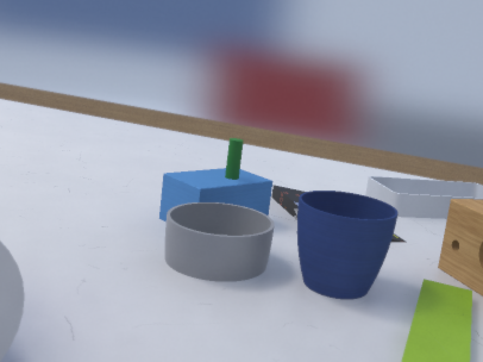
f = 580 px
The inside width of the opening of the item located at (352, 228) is 1.9 inches.
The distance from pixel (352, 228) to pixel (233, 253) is 2.4 inches.
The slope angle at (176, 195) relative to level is 90 degrees.
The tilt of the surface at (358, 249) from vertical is 7 degrees.
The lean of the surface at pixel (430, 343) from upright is 90 degrees.
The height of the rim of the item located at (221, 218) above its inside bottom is 0.7 inches.
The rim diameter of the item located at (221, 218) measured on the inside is 2.1 inches.
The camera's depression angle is 14 degrees.
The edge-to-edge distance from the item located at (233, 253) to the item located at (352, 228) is 0.5 inches.
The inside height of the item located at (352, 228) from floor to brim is 1.7 inches.
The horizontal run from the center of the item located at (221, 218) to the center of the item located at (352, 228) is 2.6 inches.
